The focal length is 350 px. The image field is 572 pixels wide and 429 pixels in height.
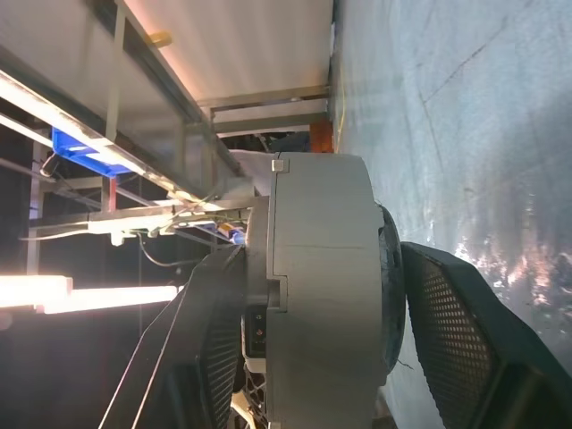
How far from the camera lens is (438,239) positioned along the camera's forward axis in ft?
0.73

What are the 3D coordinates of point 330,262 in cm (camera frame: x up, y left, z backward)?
(-1.1, -1.1, -8.3)

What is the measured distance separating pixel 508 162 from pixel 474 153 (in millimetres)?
31

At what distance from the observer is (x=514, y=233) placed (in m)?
0.14

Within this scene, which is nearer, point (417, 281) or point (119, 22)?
point (417, 281)

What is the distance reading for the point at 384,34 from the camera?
33.4 cm

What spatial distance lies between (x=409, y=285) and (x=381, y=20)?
33.4 cm

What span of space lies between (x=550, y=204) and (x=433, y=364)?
75 mm

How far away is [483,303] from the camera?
6.8cm

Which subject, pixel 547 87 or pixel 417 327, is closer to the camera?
pixel 417 327

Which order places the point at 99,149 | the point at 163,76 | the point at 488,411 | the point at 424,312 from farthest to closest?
the point at 163,76, the point at 99,149, the point at 424,312, the point at 488,411

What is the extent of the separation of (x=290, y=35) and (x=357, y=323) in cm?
90.4

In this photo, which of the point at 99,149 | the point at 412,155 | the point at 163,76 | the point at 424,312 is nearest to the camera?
the point at 424,312

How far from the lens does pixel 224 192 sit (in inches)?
40.76

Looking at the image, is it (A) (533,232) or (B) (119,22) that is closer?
(A) (533,232)

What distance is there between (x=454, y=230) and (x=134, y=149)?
65.4 centimetres

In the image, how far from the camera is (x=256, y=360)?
0.09 meters

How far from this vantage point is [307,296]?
0.08 m

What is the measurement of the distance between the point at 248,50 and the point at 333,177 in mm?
889

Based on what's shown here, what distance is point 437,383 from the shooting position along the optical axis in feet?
0.25

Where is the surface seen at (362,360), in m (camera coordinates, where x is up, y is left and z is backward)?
(-0.034, -0.019, -0.083)

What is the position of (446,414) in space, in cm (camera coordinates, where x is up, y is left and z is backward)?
(-4.1, -3.4, -7.3)

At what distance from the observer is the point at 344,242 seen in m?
0.09
